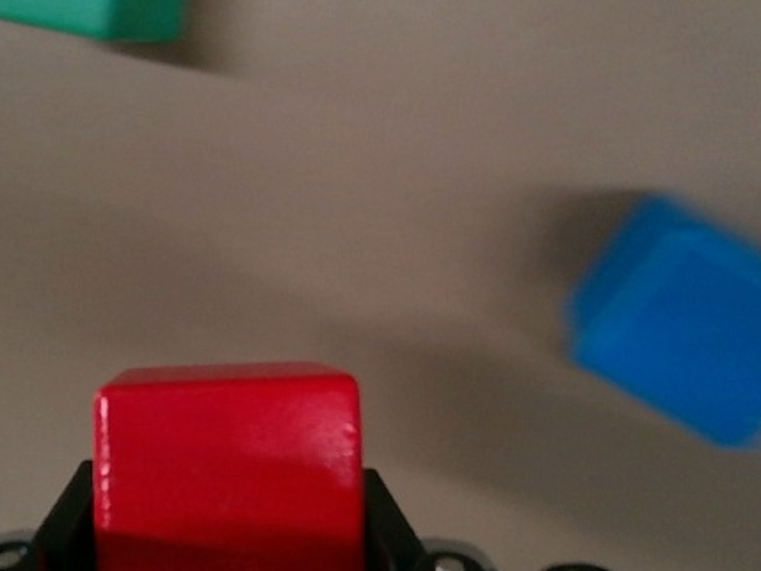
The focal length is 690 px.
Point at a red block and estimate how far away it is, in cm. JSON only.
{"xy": [230, 465], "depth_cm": 13.1}
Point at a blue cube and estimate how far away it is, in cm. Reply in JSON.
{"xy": [692, 319], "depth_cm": 18.2}
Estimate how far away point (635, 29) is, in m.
0.211
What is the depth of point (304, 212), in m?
0.262
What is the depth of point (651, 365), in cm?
18.9
